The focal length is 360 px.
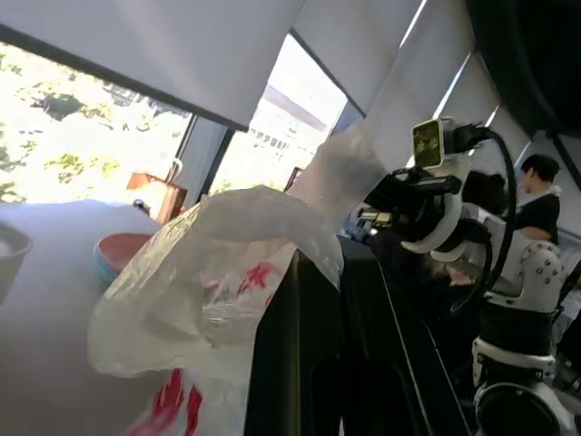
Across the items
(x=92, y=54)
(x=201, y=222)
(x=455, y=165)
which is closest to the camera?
(x=201, y=222)

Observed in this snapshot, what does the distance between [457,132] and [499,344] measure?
21.5cm

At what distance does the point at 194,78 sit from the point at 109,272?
72.6 centimetres

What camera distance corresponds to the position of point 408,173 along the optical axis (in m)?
0.300

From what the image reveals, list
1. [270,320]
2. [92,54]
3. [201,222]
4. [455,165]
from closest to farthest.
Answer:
[270,320], [201,222], [455,165], [92,54]

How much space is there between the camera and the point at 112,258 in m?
0.543

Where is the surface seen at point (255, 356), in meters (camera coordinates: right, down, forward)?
(-0.006, 0.024, 0.061)

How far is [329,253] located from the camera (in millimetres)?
75

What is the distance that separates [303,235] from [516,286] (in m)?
0.337

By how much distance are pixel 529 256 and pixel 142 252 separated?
341 mm

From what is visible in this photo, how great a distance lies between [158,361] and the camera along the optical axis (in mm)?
112

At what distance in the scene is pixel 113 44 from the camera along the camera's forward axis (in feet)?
2.866

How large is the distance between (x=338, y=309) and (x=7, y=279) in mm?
391

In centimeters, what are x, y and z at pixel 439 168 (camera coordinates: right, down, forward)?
(13.1, -4.4, 30.9)

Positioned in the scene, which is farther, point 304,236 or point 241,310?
point 241,310

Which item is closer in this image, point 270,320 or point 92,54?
point 270,320

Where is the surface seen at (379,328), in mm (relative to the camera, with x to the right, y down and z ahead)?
(15, 19, 61)

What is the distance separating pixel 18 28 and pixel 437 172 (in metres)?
0.898

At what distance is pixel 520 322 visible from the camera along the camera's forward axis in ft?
1.102

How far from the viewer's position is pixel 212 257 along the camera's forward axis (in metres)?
0.105

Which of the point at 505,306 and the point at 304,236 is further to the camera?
the point at 505,306

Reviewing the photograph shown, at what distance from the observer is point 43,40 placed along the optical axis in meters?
0.782

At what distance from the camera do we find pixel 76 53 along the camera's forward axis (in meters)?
0.835
